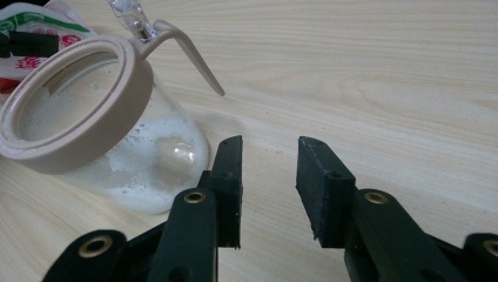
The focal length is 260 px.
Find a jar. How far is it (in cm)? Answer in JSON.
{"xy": [99, 131], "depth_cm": 10.8}
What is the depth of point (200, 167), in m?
0.177
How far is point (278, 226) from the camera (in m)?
0.153
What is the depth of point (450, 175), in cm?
14.1
